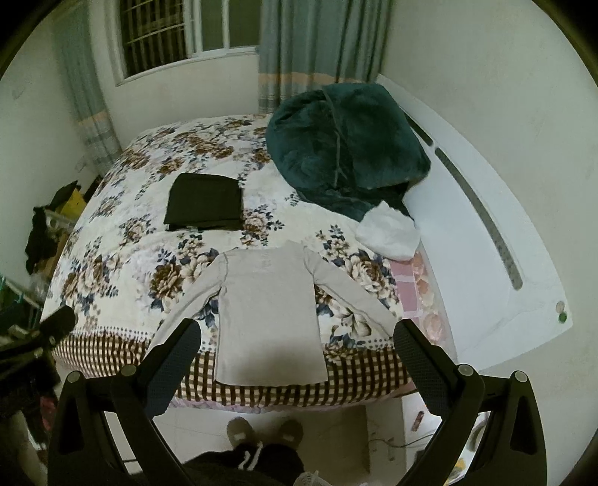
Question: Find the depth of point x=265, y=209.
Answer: 842 mm

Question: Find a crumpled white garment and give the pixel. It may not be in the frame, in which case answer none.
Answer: x=389, y=232

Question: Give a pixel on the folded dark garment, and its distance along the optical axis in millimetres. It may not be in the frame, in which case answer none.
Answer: x=205, y=204, 762 mm

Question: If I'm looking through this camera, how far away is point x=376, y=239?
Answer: 746 mm

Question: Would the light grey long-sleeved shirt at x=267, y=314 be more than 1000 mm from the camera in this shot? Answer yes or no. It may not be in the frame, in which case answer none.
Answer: no

